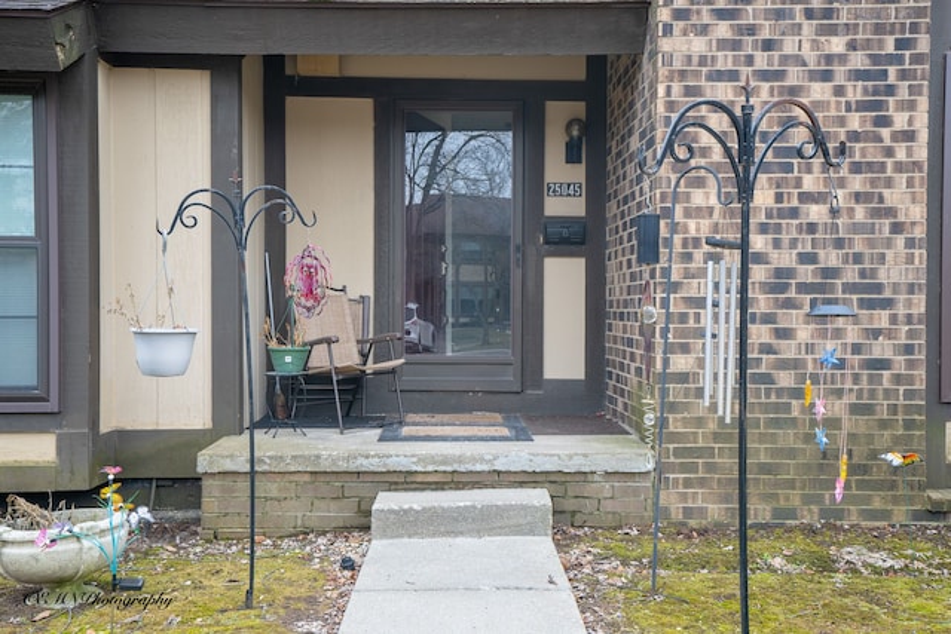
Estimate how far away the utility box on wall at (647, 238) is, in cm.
386.3
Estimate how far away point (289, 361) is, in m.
4.70
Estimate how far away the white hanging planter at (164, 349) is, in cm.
361.3
